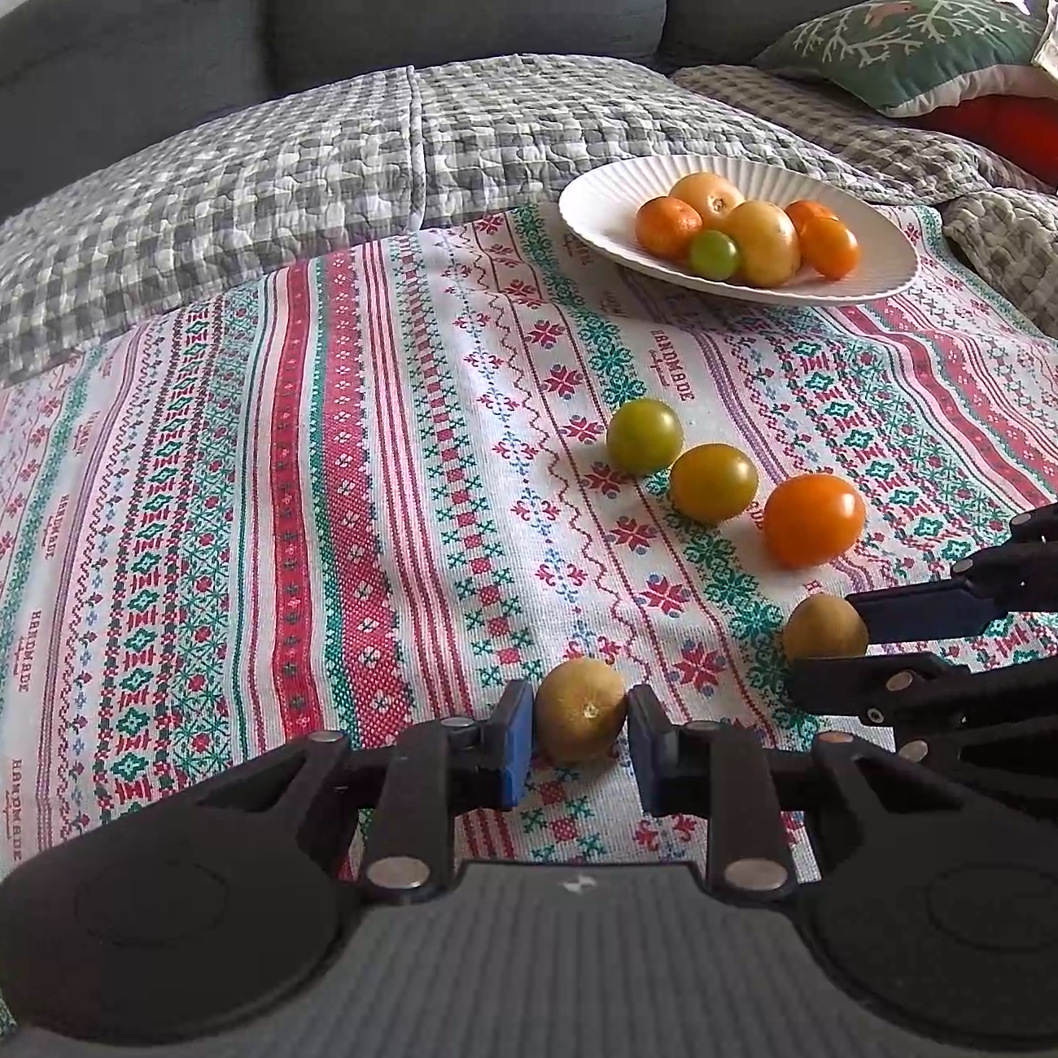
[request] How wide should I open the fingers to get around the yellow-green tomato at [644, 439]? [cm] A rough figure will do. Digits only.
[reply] 3
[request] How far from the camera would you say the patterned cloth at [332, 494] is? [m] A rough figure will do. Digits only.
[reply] 0.21
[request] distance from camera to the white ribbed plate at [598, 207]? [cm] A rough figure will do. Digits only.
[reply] 32
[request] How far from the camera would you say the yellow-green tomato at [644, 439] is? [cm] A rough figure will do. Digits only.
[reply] 22
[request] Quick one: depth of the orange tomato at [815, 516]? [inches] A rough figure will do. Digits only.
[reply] 8
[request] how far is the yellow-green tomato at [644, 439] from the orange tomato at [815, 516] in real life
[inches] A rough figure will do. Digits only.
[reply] 3
